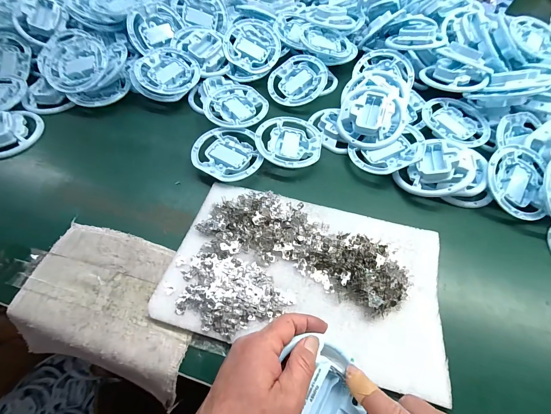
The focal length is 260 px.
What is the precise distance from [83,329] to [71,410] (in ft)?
1.938

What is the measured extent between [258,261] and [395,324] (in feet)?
0.538

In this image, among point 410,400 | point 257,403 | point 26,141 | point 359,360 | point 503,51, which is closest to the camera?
point 257,403

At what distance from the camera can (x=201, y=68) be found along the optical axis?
485 millimetres

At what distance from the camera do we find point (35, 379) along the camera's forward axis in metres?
0.685

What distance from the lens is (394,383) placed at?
0.835ft

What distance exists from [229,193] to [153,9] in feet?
1.338

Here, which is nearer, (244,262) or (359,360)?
(359,360)

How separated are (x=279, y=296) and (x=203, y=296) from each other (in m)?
0.082

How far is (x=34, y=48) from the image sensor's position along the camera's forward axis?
506 mm

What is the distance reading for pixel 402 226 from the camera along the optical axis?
13.67 inches

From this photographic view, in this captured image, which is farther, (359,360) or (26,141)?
(26,141)

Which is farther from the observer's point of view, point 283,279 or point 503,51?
point 503,51

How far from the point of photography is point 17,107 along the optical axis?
0.470 meters

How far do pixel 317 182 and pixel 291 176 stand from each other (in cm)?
4.1

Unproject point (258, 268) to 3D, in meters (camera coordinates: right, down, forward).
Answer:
(-0.020, 0.072, 0.308)

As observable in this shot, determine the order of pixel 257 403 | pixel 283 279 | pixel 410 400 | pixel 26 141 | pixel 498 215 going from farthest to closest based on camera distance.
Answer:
pixel 26 141 → pixel 498 215 → pixel 283 279 → pixel 410 400 → pixel 257 403

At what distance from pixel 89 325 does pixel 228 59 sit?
47.2cm

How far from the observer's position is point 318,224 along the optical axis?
0.340 meters

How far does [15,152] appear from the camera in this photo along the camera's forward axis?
426mm

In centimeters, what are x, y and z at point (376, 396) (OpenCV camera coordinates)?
(7.9, 14.8, 20.7)

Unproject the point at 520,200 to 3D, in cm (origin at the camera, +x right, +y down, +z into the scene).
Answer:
(34.5, -0.9, 37.3)

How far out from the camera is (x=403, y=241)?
0.334m
